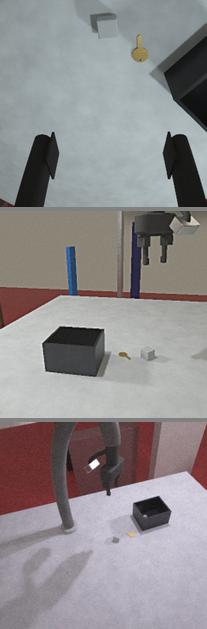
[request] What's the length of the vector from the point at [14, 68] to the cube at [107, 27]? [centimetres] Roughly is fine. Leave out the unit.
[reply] 20
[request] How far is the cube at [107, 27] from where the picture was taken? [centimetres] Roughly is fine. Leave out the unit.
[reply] 32
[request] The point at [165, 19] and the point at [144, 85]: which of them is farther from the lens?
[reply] point at [144, 85]
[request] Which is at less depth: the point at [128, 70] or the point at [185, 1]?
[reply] point at [185, 1]
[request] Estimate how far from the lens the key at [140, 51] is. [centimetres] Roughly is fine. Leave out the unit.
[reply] 37
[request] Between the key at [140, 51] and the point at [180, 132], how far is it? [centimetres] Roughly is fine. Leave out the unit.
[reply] 22
